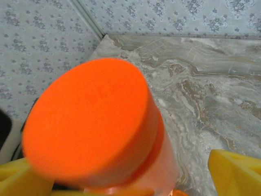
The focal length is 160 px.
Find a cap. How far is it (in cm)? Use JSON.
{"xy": [85, 122], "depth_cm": 5.4}
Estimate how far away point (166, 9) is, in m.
0.52
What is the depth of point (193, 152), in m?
0.37
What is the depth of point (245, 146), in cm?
32.8
